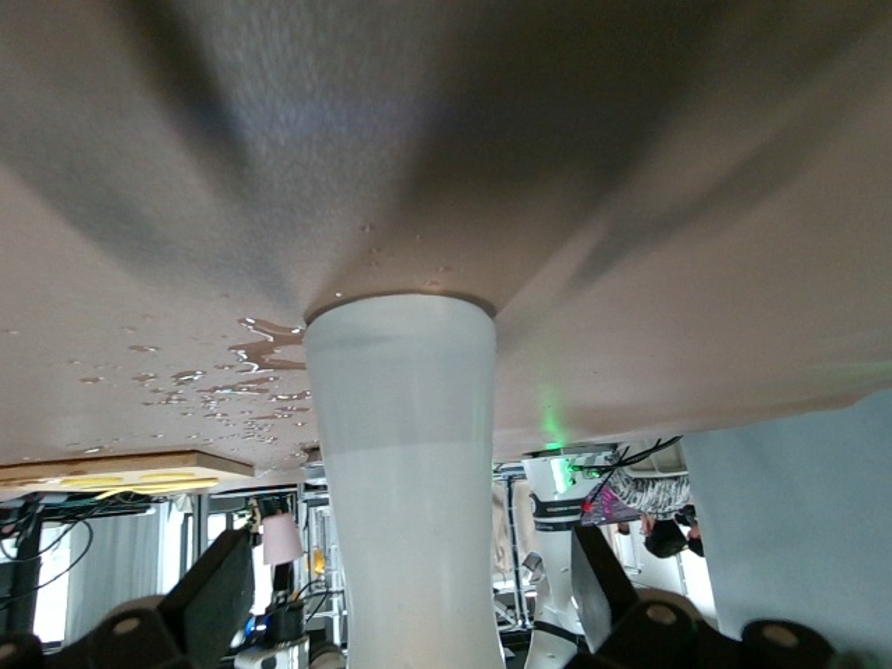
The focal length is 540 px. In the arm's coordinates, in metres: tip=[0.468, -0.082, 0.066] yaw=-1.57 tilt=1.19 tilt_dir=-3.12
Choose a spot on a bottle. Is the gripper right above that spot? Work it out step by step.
Bottle: at (406, 475)
Spot straight below the gripper: (413, 533)
Offset right in the picture ≈ 0.000 m
Offset up in the picture ≈ 0.005 m
Picture right, in the arm's axes = (cos(yaw), sin(yaw)) = (cos(-1.57), sin(-1.57)) = (0.001, -1.000)
Picture up, in the arm's axes = (-sin(yaw), cos(yaw)) = (1.000, 0.001)
Move = offset right · picture right + offset up · picture up = 0.000 · (0.001, -1.000) + 0.005 · (1.000, 0.001) = (0.005, 0.000) m
Goal = tip + move = (0.468, -0.082) + (0.005, 0.000) = (0.473, -0.082) m
Length of the move = √(0.005² + 0.000²) = 0.005 m
Lined up (within 0.02 m)? 0.005 < 0.02, so yes
